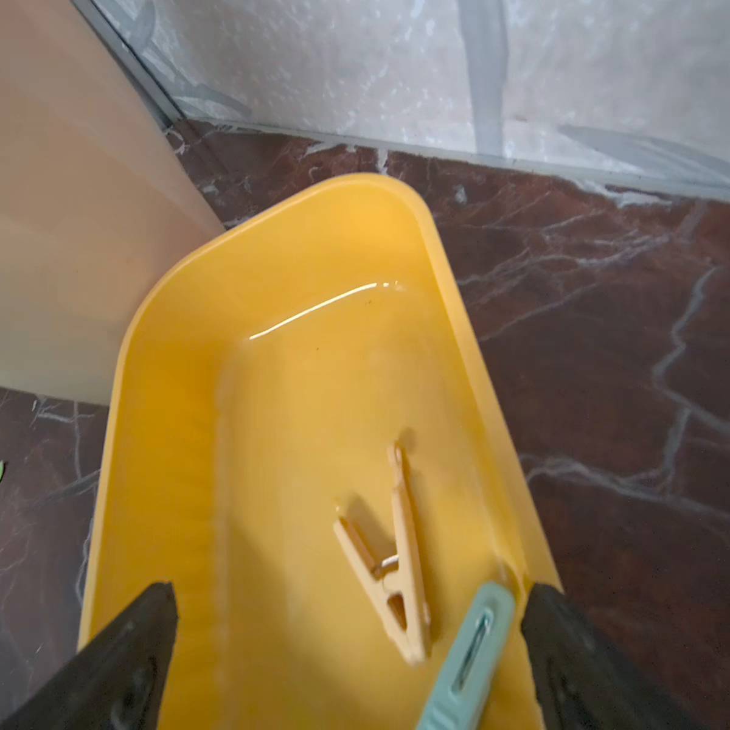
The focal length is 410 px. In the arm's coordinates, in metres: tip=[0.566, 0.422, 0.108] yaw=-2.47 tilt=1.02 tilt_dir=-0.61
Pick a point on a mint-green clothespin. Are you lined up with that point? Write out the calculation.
Mint-green clothespin: pixel (472, 651)
Spot straight below the gripper: (432, 604)
Gap right in the picture ≈ 0.014 m
Gap up in the picture ≈ -0.013 m
Picture right, in the arm's axes = (cos(yaw), sin(yaw)) = (cos(-2.47), sin(-2.47)) = (-0.783, -0.622)
Picture up, in the arm's axes = (-sin(yaw), cos(yaw)) = (0.622, -0.783)
Move = gap right × picture right + gap up × picture up = 0.014 × (-0.783, -0.622) + (-0.013) × (0.622, -0.783) = (-0.019, 0.001) m
Target = tip + move = (0.566, 0.422) + (-0.019, 0.001) = (0.547, 0.423) m
Length of the move = √((-0.019)² + 0.001²) = 0.019 m
Lined up (within 0.02 m)? 0.019 < 0.02, so yes
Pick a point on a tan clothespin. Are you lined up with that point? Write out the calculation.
Tan clothespin: pixel (409, 556)
Spot straight below the gripper: (432, 604)
Gap right in the picture ≈ -0.007 m
Gap up in the picture ≈ 0.016 m
Picture right, in the arm's axes = (cos(yaw), sin(yaw)) = (cos(-2.47), sin(-2.47)) = (-0.783, -0.622)
Picture up, in the arm's axes = (-sin(yaw), cos(yaw)) = (0.622, -0.783)
Move = gap right × picture right + gap up × picture up = -0.007 × (-0.783, -0.622) + 0.016 × (0.622, -0.783) = (0.015, -0.008) m
Target = tip + move = (0.566, 0.422) + (0.015, -0.008) = (0.581, 0.414) m
Length of the move = √(0.015² + (-0.008)²) = 0.017 m
Lined up (within 0.02 m)? 0.017 < 0.02, so yes
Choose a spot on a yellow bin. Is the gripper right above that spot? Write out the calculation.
Yellow bin: pixel (295, 379)
Spot straight below the gripper: (432, 604)
Gap right in the picture ≈ -0.070 m
Gap up in the picture ≈ 0.104 m
Picture right, in the arm's axes = (cos(yaw), sin(yaw)) = (cos(-2.47), sin(-2.47)) = (-0.783, -0.622)
Picture up, in the arm's axes = (-sin(yaw), cos(yaw)) = (0.622, -0.783)
Move = gap right × picture right + gap up × picture up = -0.070 × (-0.783, -0.622) + 0.104 × (0.622, -0.783) = (0.119, -0.038) m
Target = tip + move = (0.566, 0.422) + (0.119, -0.038) = (0.685, 0.384) m
Length of the move = √(0.119² + (-0.038)²) = 0.125 m
Lined up (within 0.02 m)? 0.125 ≥ 0.02, so no
